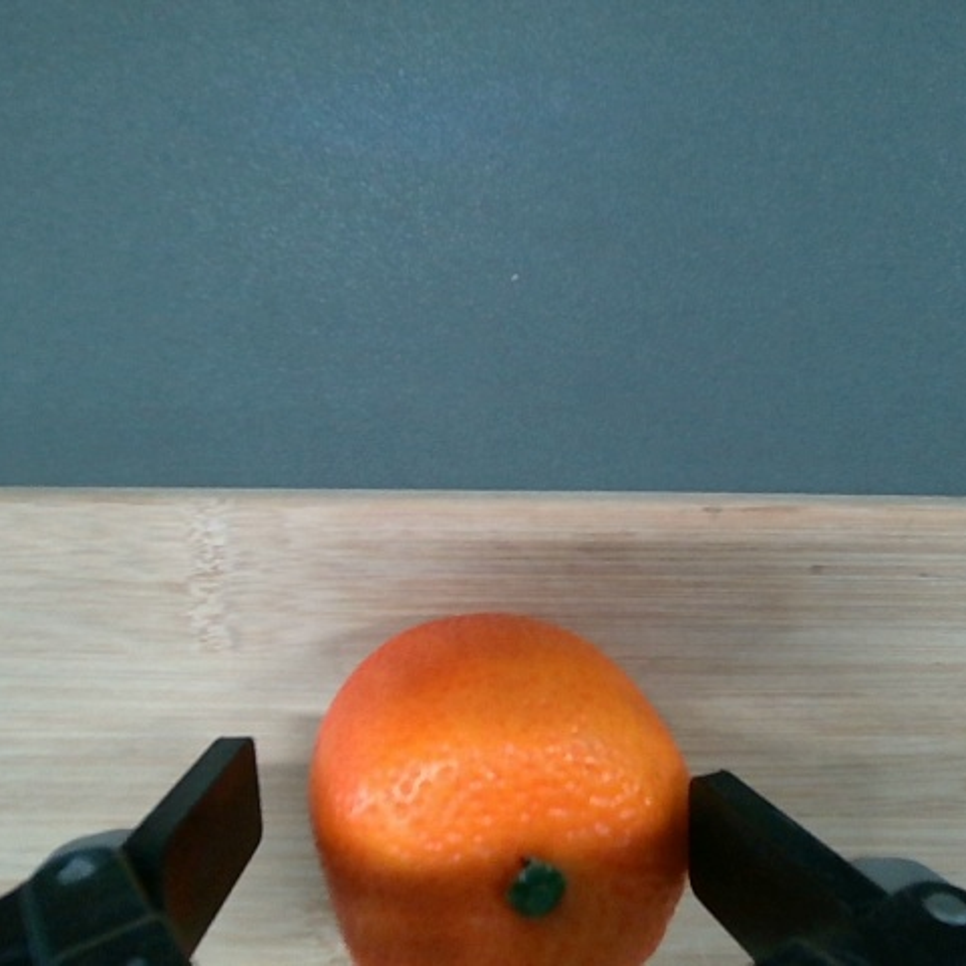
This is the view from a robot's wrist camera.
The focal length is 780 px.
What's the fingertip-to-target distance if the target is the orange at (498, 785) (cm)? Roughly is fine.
4 cm
